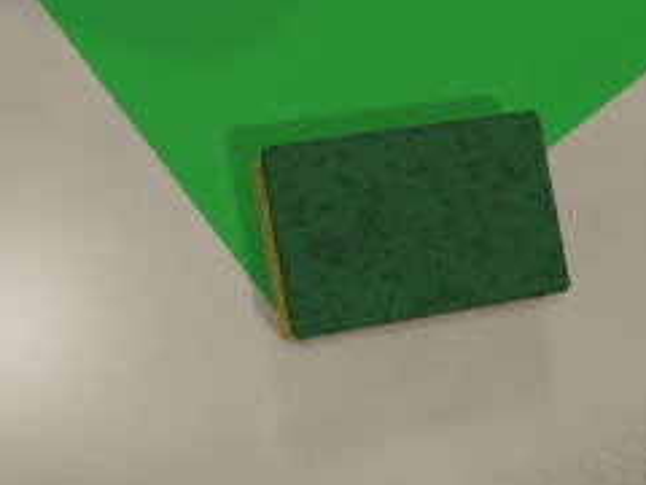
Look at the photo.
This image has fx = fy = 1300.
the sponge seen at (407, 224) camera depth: 40.1 cm
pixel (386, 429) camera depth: 41.8 cm
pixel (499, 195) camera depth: 40.8 cm
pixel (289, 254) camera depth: 39.2 cm
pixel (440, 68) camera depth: 43.6 cm
